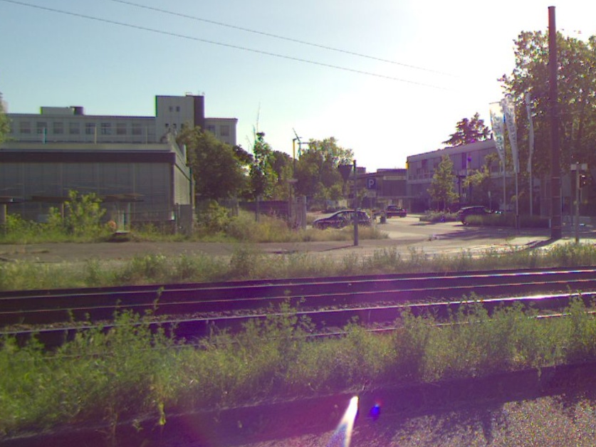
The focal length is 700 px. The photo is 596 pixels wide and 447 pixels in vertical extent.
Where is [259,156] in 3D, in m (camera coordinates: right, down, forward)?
(-1.65, -2.98, 33.31)

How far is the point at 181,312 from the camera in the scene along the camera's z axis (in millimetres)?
9171

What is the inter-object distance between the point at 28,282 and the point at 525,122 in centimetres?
5553

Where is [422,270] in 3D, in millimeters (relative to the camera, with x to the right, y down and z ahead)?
(2455, 905, 13708)

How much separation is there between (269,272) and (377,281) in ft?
6.41

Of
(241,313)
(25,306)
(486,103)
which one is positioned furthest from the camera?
(486,103)

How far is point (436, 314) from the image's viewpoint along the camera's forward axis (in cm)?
909

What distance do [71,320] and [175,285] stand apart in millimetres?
2871

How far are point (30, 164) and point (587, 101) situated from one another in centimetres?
4129

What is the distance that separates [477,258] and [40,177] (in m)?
36.9

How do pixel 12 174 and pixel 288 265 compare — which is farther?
pixel 12 174

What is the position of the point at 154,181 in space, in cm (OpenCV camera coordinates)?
(-866, -255, 4682)

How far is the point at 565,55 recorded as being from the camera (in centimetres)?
5798

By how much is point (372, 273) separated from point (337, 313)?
4.52m

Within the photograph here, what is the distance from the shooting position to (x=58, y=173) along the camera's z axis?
151ft

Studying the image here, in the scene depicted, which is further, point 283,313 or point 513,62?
point 513,62

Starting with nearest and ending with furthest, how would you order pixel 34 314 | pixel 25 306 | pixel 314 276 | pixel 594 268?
1. pixel 34 314
2. pixel 25 306
3. pixel 314 276
4. pixel 594 268

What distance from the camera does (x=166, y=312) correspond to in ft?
29.7

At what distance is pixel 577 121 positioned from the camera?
58.3m

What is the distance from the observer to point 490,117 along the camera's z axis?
57.3 metres

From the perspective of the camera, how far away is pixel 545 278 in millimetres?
11958

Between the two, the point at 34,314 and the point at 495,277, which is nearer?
the point at 34,314

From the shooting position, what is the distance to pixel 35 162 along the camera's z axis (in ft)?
151
